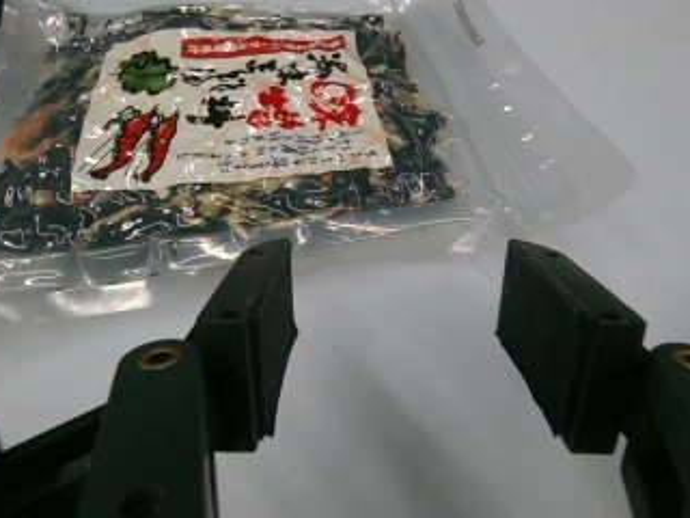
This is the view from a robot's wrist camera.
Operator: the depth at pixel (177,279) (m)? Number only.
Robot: 0.179
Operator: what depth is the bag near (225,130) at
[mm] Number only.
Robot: 188
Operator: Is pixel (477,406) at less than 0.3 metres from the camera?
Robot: Yes.
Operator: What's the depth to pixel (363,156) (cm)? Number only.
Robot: 18.5
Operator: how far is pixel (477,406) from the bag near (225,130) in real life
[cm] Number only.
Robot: 13.9
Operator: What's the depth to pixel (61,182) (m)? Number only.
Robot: 0.172
